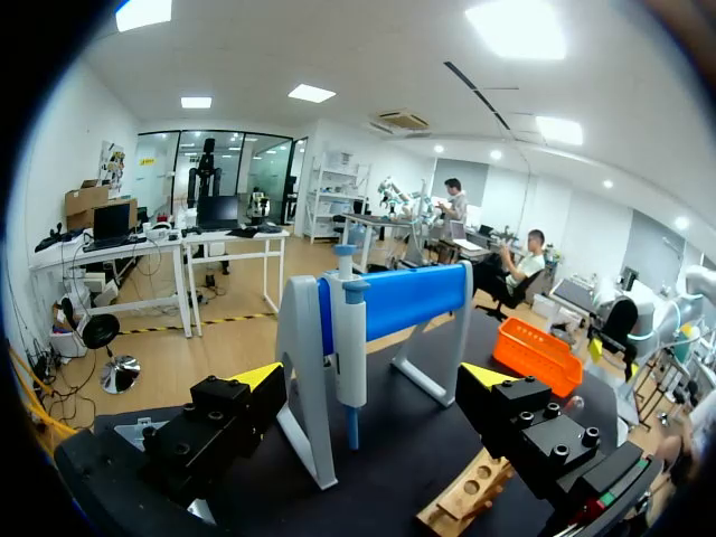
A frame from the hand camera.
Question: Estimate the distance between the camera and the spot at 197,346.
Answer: 133 cm.

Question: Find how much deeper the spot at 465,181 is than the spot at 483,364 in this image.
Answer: 482 cm.

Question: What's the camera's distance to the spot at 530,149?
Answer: 275 cm.

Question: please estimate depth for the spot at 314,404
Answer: 19 cm.

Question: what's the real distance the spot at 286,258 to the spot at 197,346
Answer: 216 cm.

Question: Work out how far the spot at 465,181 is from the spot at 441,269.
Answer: 611 cm.

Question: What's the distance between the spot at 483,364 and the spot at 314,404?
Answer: 51 cm.

